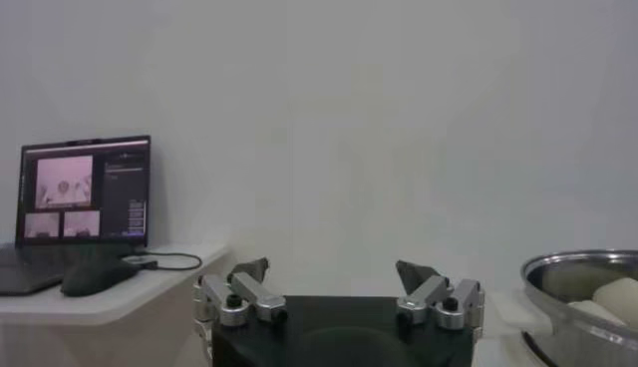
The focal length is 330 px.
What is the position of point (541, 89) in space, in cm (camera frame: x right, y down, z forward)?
(42.6, -18.4, 62.6)

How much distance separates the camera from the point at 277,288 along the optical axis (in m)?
0.73

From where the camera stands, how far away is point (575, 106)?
0.61m

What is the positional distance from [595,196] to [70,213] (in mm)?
1114

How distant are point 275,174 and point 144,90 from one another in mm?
388

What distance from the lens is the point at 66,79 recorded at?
822 millimetres

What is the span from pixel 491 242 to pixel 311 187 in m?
0.38

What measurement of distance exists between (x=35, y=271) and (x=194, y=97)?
1.477 ft

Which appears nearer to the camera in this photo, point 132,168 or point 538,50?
point 538,50

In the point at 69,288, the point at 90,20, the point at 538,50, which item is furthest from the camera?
the point at 90,20

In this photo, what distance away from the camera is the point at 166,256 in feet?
2.11

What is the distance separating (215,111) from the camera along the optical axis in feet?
2.46

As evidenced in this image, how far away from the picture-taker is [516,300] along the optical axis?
1.250 feet

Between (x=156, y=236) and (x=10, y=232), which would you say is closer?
(x=156, y=236)

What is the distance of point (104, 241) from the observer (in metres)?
0.74

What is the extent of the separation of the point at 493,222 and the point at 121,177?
810 mm

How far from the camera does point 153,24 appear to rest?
2.546 feet

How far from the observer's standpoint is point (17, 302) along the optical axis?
1.493 feet

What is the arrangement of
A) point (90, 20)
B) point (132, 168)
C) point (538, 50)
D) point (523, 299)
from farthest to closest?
point (90, 20)
point (132, 168)
point (538, 50)
point (523, 299)

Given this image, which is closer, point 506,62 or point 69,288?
point 69,288

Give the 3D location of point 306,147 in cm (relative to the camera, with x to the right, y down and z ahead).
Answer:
(-3.0, -8.1, 71.1)

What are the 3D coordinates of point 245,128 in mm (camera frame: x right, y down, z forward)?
(-168, -126, 736)

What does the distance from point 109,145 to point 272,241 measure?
0.44 meters
